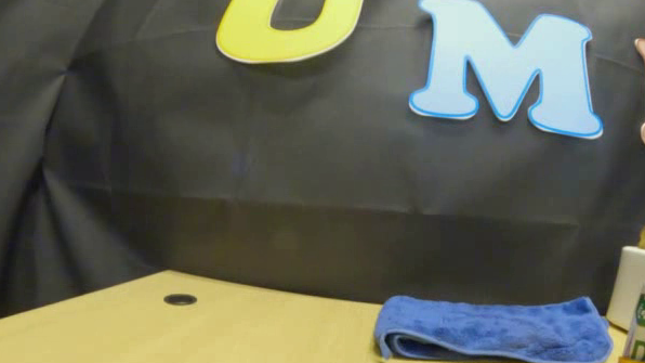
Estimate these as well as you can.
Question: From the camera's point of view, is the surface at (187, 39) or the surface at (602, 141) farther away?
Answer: the surface at (187, 39)

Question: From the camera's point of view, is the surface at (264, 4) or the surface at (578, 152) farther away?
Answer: the surface at (264, 4)

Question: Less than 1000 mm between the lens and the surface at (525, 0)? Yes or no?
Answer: yes

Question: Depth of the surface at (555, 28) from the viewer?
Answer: approximately 615 mm

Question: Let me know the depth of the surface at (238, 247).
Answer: approximately 728 mm

